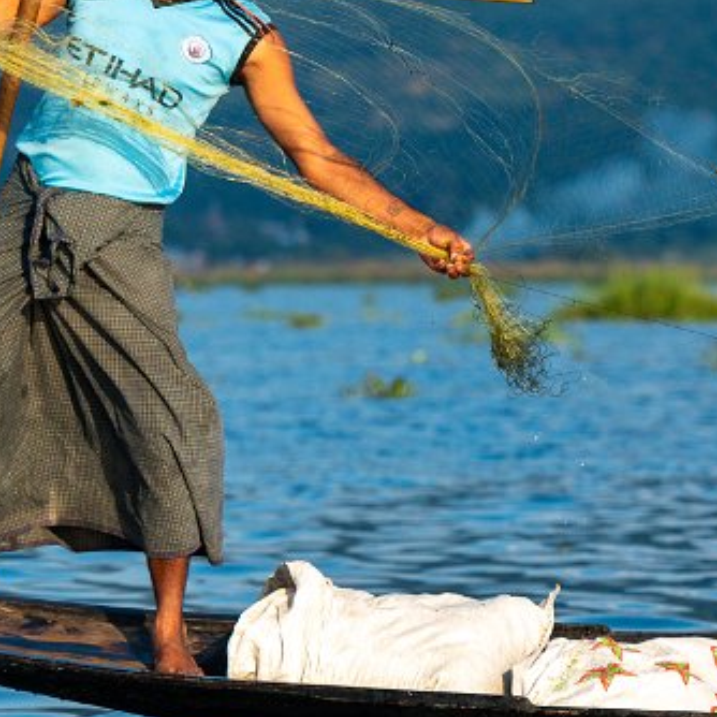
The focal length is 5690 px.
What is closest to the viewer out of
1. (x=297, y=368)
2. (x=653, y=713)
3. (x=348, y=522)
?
(x=653, y=713)

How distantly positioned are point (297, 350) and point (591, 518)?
131 ft

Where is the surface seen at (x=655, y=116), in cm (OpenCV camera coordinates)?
(86, -70, 1645)

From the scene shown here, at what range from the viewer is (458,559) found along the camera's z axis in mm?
26358

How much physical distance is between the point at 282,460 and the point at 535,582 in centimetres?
1231

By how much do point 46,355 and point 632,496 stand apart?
17.1 metres

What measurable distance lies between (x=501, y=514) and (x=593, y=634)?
13688 millimetres

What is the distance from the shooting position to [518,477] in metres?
34.9

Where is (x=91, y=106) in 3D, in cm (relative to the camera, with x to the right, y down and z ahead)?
(-70, -66, 1494)

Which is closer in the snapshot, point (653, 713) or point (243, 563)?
point (653, 713)

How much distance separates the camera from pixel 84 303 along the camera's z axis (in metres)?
15.2

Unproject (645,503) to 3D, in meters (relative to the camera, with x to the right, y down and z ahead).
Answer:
(1.60, 0.81, 31.82)

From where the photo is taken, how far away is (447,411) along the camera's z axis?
1832 inches

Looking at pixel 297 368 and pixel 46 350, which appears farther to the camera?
pixel 297 368

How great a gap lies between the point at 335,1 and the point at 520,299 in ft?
3.69

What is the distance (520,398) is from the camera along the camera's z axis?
157 feet

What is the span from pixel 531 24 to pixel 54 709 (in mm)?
2920

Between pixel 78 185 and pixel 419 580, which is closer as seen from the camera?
pixel 78 185

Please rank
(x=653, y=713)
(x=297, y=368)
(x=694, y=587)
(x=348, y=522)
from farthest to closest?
(x=297, y=368), (x=348, y=522), (x=694, y=587), (x=653, y=713)

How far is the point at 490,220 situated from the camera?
662 inches

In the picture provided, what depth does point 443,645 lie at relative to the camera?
1586 centimetres

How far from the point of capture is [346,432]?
4197 centimetres

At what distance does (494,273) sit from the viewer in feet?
53.7
